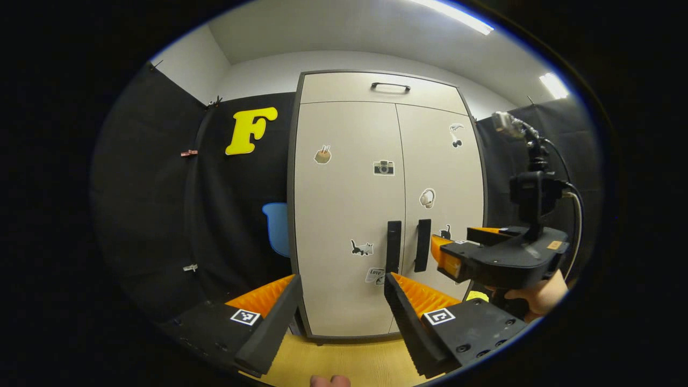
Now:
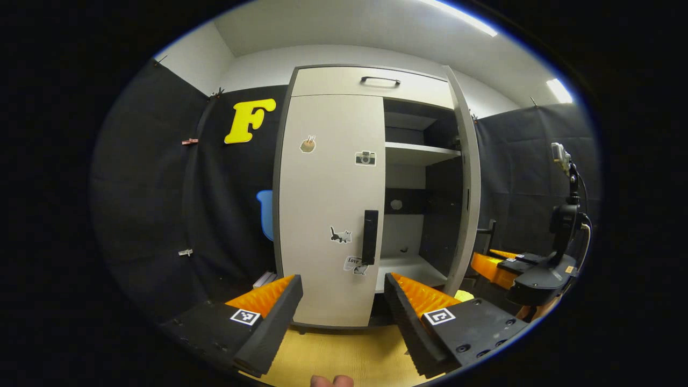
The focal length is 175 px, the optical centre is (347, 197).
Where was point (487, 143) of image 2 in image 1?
[488, 145]
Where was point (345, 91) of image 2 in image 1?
[357, 98]
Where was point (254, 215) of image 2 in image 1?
[260, 229]
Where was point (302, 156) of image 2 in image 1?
[318, 167]
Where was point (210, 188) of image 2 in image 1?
[213, 201]
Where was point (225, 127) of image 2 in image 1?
[225, 137]
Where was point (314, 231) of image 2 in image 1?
[334, 245]
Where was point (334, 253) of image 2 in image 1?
[356, 266]
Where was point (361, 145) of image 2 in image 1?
[378, 155]
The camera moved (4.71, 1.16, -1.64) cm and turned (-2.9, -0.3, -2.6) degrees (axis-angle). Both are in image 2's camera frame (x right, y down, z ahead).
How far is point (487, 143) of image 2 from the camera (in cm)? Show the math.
Match in image 1: (488, 145)
Lens distortion: too large to triangulate
Estimated depth ≈ 81.7 cm
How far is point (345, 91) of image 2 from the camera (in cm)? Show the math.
Match in image 1: (357, 98)
Lens distortion: too large to triangulate
Estimated depth ≈ 40.3 cm
